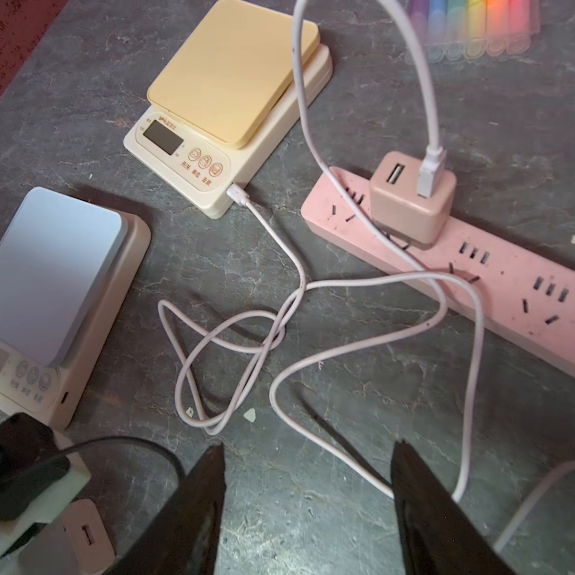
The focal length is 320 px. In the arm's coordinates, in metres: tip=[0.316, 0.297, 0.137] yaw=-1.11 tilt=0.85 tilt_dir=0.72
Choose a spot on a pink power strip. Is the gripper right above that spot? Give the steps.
Pink power strip: pixel (545, 309)
Spot straight below the gripper: (357, 436)
Error right in the image ≈ 0.108 m
Error up in the image ≈ 0.064 m
Image right, in the arm's axes = (cos(yaw), sin(yaw)) = (cos(-1.11), sin(-1.11)) = (0.445, -0.896)
Image up, in the arm's axes = (-sin(yaw), cos(yaw)) = (0.896, 0.445)
Move = error right × image right + error up × image up = 0.108 × (0.445, -0.896) + 0.064 × (0.896, 0.445) = (0.105, -0.068) m
Goal = tip + move = (0.316, 0.297) + (0.105, -0.068) = (0.421, 0.229) m
Distance to move = √(0.105² + (-0.068)²) = 0.125 m
Lined up (within 0.02 m)? 0.125 ≥ 0.02, so no
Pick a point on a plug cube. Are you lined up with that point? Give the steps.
Plug cube: pixel (410, 203)
Spot straight below the gripper: (357, 436)
Error right in the image ≈ 0.041 m
Error up in the image ≈ 0.108 m
Image right, in the arm's axes = (cos(yaw), sin(yaw)) = (cos(-1.11), sin(-1.11)) = (0.445, -0.896)
Image up, in the arm's axes = (-sin(yaw), cos(yaw)) = (0.896, 0.445)
Move = error right × image right + error up × image up = 0.041 × (0.445, -0.896) + 0.108 × (0.896, 0.445) = (0.115, 0.011) m
Goal = tip + move = (0.316, 0.297) + (0.115, 0.011) = (0.431, 0.308) m
Distance to move = √(0.115² + 0.011²) = 0.116 m
Lined up (within 0.02 m)? 0.116 ≥ 0.02, so no
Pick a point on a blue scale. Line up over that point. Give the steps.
Blue scale: pixel (47, 279)
Spot straight below the gripper: (357, 436)
Error right in the image ≈ -0.244 m
Error up in the image ≈ 0.106 m
Image right, in the arm's axes = (cos(yaw), sin(yaw)) = (cos(-1.11), sin(-1.11)) = (0.445, -0.896)
Image up, in the arm's axes = (-sin(yaw), cos(yaw)) = (0.896, 0.445)
Move = error right × image right + error up × image up = -0.244 × (0.445, -0.896) + 0.106 × (0.896, 0.445) = (-0.014, 0.266) m
Goal = tip + move = (0.316, 0.297) + (-0.014, 0.266) = (0.302, 0.563) m
Distance to move = √((-0.014)² + 0.266²) = 0.266 m
Lined up already (within 0.02 m)? 0.266 ≥ 0.02, so no
